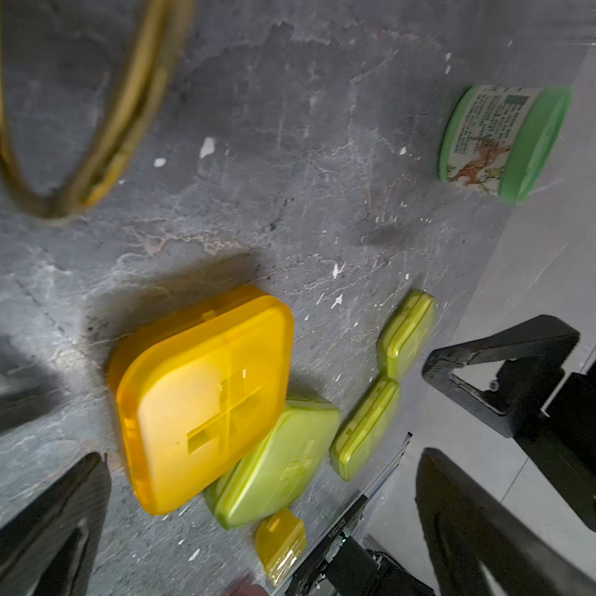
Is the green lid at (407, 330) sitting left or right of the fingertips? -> right
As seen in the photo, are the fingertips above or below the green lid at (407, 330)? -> below
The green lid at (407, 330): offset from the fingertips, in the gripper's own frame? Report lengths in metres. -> right: 0.124; down: 0.072; forward: 0.174
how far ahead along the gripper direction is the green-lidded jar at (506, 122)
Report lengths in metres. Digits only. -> 0.153
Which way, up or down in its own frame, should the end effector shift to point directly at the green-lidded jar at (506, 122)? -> up
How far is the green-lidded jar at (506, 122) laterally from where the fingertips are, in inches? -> right: 5.7
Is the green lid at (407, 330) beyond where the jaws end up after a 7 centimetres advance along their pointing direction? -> yes
